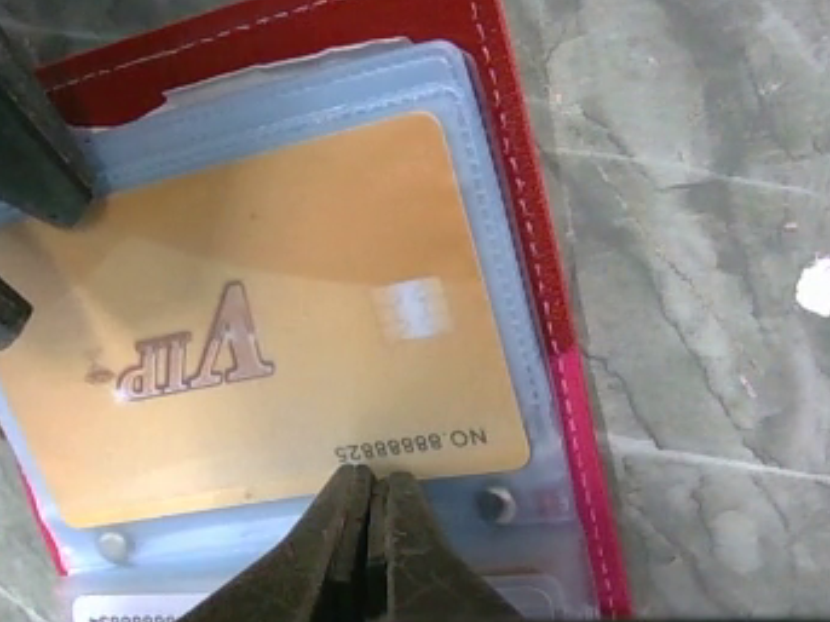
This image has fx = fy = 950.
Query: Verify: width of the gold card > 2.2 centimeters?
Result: Yep
